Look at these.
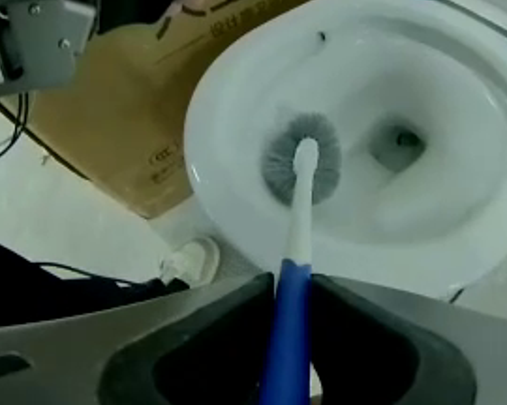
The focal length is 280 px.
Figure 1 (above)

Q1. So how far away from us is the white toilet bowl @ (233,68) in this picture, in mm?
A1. Around 277 millimetres.

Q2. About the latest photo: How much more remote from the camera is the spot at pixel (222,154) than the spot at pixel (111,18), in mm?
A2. Depth difference is 99 millimetres.

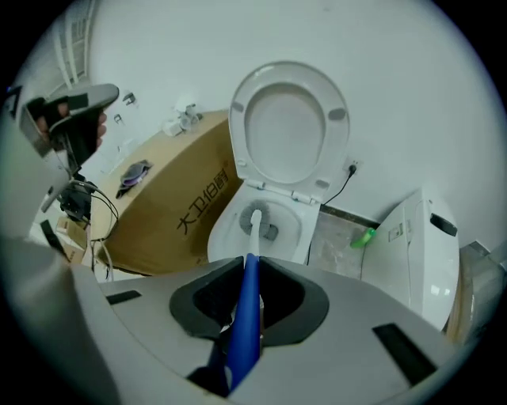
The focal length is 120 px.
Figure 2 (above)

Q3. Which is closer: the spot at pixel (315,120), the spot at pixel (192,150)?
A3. Going with the spot at pixel (315,120).

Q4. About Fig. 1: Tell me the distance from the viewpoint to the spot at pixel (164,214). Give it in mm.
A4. The camera is 659 millimetres from the spot at pixel (164,214).

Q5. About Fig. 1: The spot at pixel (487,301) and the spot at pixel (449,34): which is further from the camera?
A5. The spot at pixel (487,301) sits farther back.

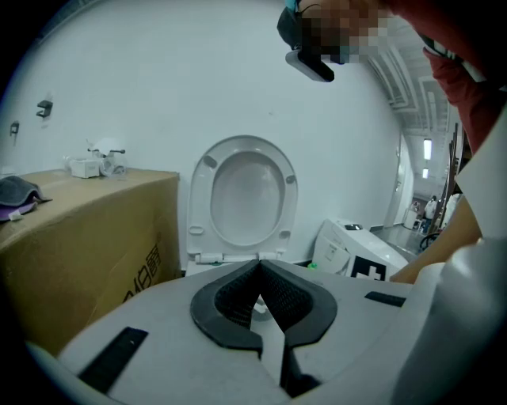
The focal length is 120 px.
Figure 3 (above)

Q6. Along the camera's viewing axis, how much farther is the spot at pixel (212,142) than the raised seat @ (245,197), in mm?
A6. I'd say 118 millimetres.

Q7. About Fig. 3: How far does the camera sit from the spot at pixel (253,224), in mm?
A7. The camera is 381 millimetres from the spot at pixel (253,224).

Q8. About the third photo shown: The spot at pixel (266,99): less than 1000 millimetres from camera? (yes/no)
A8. Yes

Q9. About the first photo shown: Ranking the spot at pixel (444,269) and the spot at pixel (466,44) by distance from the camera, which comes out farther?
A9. The spot at pixel (466,44) lies farther out.

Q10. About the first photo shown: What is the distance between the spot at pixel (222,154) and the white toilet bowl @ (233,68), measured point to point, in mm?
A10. That's roughly 107 millimetres.

